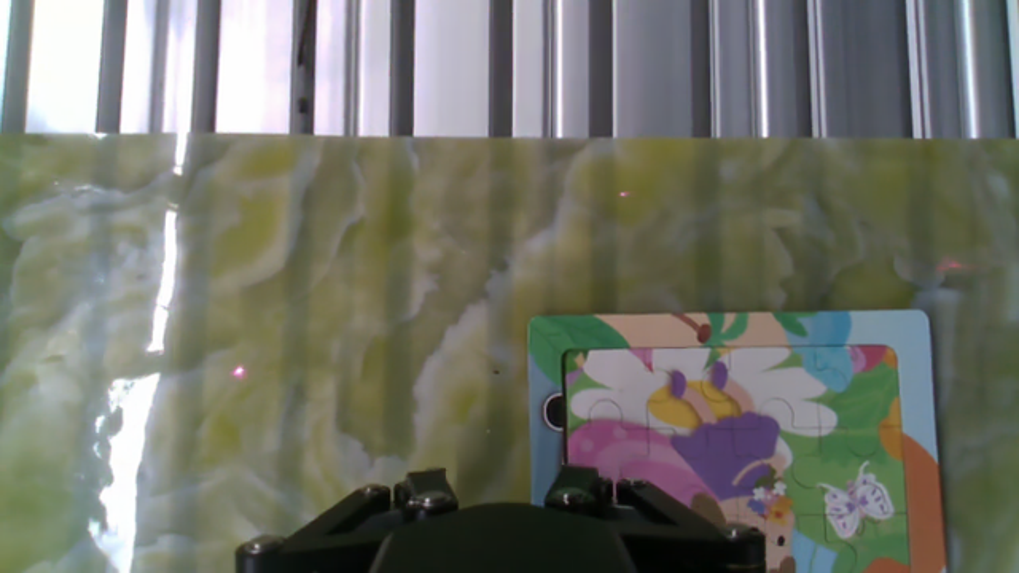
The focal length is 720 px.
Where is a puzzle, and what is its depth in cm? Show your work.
Position in the image: (736, 438)
Endpoints: (532, 446), (933, 440)
Size in pixels = √((933 − 532)² + (446 − 440)²) = 401 px
Physical size ≈ 14.5 cm
Depth = focal length × physical size / size in pixels = 720 × 14.5 / 401 = 26.0 cm
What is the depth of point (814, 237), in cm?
27.4
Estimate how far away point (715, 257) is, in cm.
27.5
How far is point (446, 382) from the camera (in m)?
0.274
